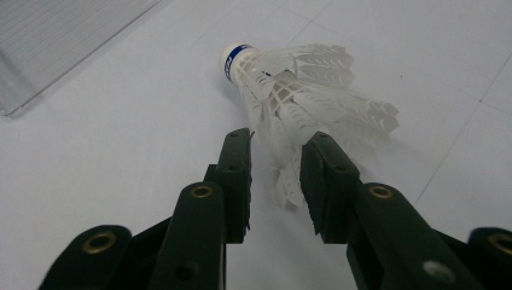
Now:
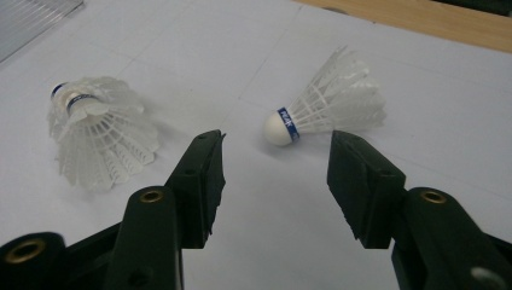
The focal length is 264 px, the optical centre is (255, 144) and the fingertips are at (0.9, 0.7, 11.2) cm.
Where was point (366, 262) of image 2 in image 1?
out of view
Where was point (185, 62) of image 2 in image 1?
[385, 35]
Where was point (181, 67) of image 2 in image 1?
[381, 41]
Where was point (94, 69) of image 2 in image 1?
[259, 30]
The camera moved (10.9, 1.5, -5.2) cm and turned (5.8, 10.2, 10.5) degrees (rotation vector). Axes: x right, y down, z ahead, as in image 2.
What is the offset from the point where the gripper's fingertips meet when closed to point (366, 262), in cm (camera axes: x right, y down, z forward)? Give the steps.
Same point in image 1: out of view, so can't triangulate
Depth ≈ 15.9 cm
Right of the camera = (x - centre x) · depth / focal length = (366 - 255) · 15.9 / 264 = 6.7 cm
Down from the camera = (y - centre y) · depth / focal length = (262 - 144) · 15.9 / 264 = 7.1 cm
From the fingertips = (right, down, depth) - fingertips = (6.7, 7.1, 15.9) - (0.9, 0.7, 11.2) = (5.8, 6.4, 4.7) cm
Would closing now pinch that exact spot? no
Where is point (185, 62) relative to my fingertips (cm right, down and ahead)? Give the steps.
Same point in image 1: (385, 35)
Lens distortion: small
Without the rotation = (385, 35) rotated by (-5.8, -10.2, -10.5) degrees = (310, 55)
Shift in x = 310 - 185 = 125 px
Pixels from centre = 310 - 255 = 55 px
Depth = (focal length · move right - pixels from centre · move ahead) / shift = (264 · 10.9 - 55 · (-5.2)) / 125 = (2877.6 - (-286)) / 125 = 3163.6 / 125 = 25.3 cm
Right of the camera = (x - centre x) · depth / focal length = (185 - 255) · 25.3 / 264 = -6.7 cm
Down from the camera = (y - centre y) · depth / focal length = (62 - 144) · 25.3 / 264 = -7.9 cm
From the fingertips = (right, down, depth) - fingertips = (-6.7, -7.9, 25.3) - (0.9, 0.7, 11.2) = (-7.6, -8.6, 14.1) cm
Would closing now pinch that exact spot? no
